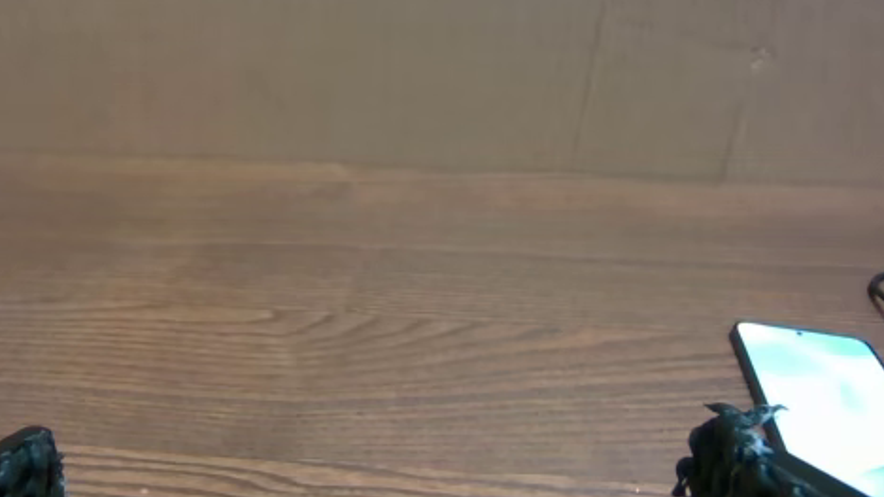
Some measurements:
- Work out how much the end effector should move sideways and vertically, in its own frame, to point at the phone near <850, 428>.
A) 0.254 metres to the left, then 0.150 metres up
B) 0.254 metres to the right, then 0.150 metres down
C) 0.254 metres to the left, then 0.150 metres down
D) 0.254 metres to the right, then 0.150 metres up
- B
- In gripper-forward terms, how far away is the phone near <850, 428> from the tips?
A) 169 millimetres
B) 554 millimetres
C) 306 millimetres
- A
